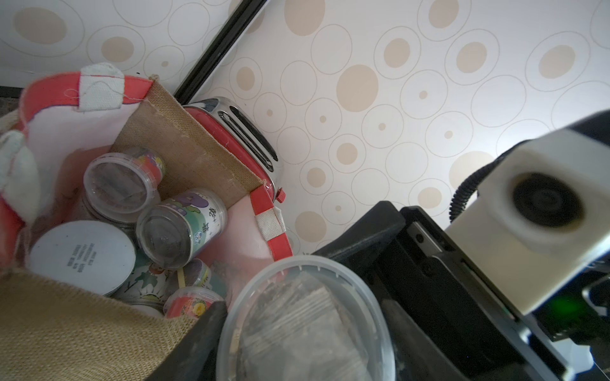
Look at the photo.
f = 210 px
Estimate the depth separation of the surface at <419, 126> relative to the surface at <240, 177>.
Answer: 23.2 cm
Estimate the depth separation of the surface at <474, 38> relative to the surface at <54, 207>.
Answer: 22.6 cm
Distance, the surface at <419, 126> to the surface at <238, 336>?
Answer: 59.7 cm
What's the z-distance of the surface at <313, 222> from the camera?
Answer: 69.3 cm
Could you tell me how far apart the surface at <474, 38> and the surface at <313, 222> really are?
Answer: 58.1 cm
Please report the distance between the lens and the surface at <382, 342>.
Answer: 7.1 cm
